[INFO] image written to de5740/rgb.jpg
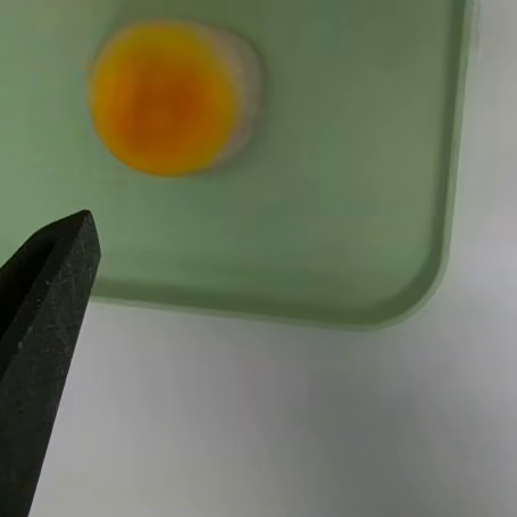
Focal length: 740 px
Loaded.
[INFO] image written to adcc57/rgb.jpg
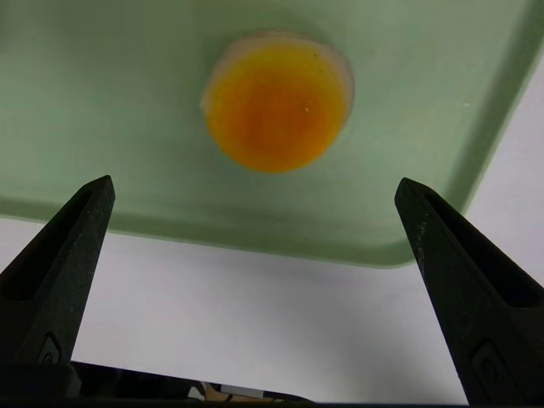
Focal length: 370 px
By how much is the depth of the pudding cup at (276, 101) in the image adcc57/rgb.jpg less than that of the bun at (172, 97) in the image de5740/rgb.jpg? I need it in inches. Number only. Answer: 4.4
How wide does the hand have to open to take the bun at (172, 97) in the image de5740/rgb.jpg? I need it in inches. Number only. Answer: 2.5
